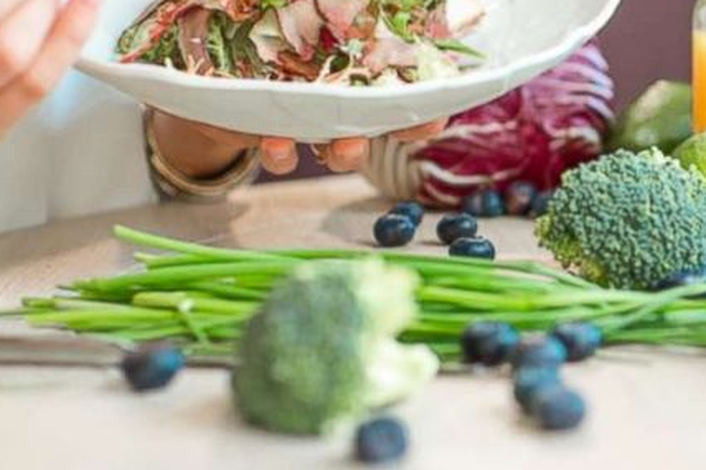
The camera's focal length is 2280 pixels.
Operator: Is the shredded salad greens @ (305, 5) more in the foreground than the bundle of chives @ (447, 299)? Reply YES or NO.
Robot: NO
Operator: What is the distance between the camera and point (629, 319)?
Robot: approx. 0.793 metres
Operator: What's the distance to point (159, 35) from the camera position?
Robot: approx. 0.948 metres
